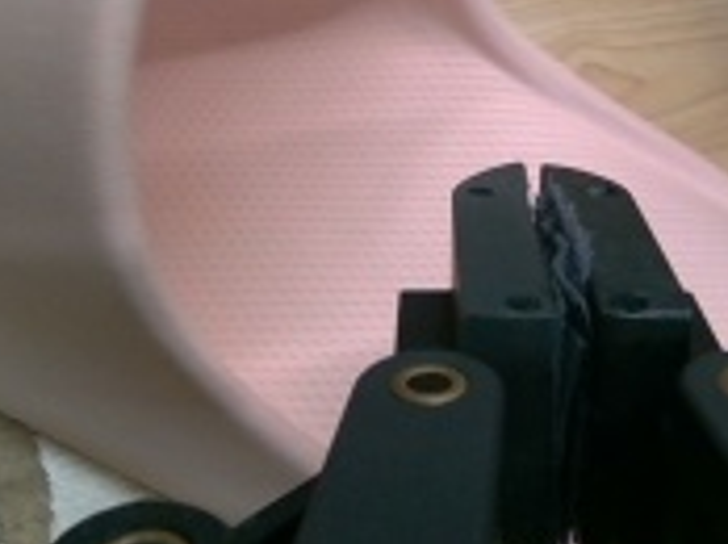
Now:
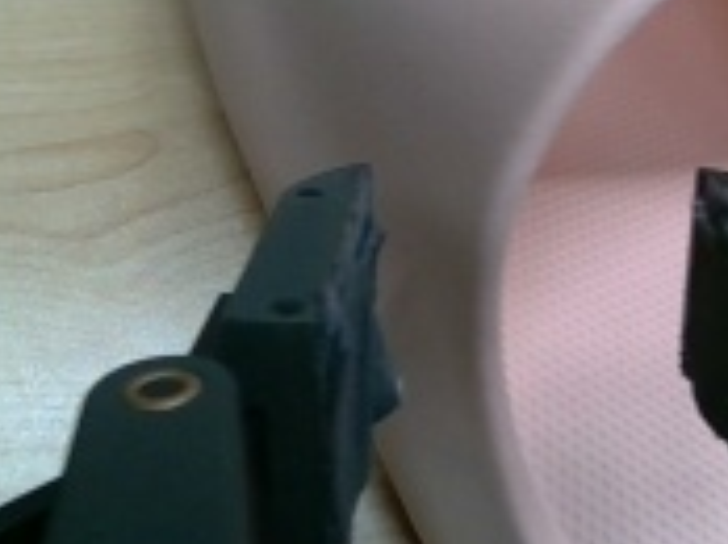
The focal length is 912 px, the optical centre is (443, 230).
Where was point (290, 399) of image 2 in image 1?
on the gripper
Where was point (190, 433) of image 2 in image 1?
on the gripper
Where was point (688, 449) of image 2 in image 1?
out of view
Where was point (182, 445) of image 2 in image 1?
on the gripper
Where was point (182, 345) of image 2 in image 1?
out of view
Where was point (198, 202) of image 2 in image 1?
out of view
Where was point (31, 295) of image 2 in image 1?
out of view
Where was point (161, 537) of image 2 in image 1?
on the gripper
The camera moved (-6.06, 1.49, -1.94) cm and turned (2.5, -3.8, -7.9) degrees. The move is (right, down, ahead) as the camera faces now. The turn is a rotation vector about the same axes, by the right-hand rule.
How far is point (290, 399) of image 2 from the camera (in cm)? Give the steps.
Same point in image 1: it moves with the camera, so can't triangulate
Depth by eye: about 7.4 cm
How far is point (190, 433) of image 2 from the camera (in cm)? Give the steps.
Same point in image 1: it moves with the camera, so can't triangulate
Depth by eye: about 6.4 cm
